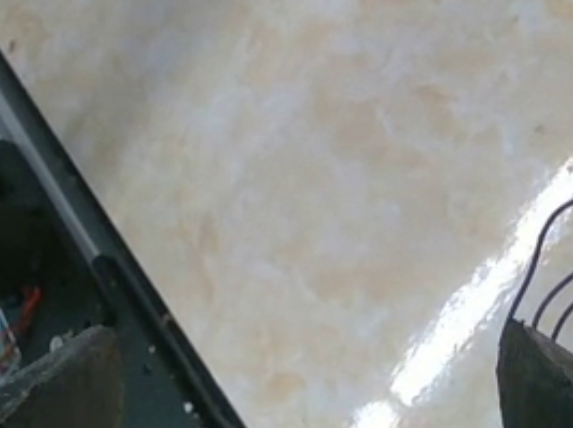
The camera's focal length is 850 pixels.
the surface at (182, 291) / the surface at (291, 67) distance (cm):
13.5
depth of the surface at (57, 340) (cm):
50.1
the surface at (182, 291) camera distance (cm):
46.4
viewer distance to the surface at (315, 261) (cm):
40.9
